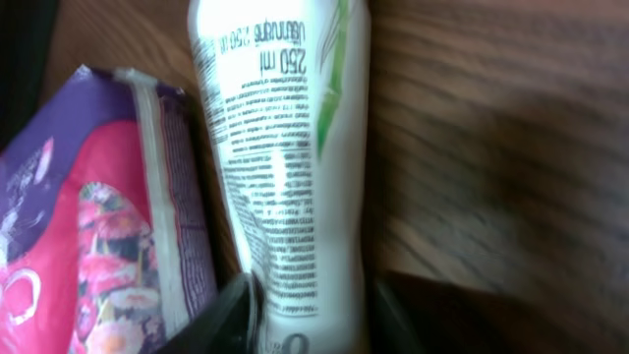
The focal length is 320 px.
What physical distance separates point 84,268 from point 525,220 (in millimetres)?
126

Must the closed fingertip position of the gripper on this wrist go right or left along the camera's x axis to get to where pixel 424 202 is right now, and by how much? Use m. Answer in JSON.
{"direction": "right", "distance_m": 0.034}

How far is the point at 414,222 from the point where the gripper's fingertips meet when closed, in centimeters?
3.7

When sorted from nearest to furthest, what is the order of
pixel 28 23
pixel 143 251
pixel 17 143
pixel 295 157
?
1. pixel 295 157
2. pixel 143 251
3. pixel 17 143
4. pixel 28 23

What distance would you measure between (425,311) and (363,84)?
6.7 centimetres

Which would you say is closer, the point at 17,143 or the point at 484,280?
the point at 484,280

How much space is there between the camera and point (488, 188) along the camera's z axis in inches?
3.36

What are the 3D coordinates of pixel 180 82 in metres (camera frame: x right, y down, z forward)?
(-0.069, -0.049, 0.167)

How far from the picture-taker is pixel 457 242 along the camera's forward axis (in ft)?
0.290

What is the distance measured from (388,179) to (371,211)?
1.2cm

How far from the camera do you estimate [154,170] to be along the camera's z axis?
118 mm

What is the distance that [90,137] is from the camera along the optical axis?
4.35 inches

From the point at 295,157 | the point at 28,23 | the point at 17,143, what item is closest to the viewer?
the point at 295,157

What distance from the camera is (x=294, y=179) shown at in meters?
0.071

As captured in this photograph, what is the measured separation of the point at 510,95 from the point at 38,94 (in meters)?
0.369

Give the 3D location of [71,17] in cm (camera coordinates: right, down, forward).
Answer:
(-19.6, -12.9, 25.8)

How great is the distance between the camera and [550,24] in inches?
3.16

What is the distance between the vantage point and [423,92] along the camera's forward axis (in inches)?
3.81

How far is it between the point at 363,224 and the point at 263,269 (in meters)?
0.040

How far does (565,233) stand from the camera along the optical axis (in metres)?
0.076

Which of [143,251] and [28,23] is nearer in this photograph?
[143,251]

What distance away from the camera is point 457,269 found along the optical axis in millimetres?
88

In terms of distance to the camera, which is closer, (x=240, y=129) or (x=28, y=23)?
(x=240, y=129)

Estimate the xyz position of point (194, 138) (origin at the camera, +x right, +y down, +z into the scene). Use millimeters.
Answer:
(-57, -18, 156)

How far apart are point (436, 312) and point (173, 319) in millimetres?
82

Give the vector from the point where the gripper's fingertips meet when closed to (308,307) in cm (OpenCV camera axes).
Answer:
(-0.1, -0.5, -2.4)

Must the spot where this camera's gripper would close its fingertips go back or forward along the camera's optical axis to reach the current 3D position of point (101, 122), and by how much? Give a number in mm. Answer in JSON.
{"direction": "forward", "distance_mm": 18}
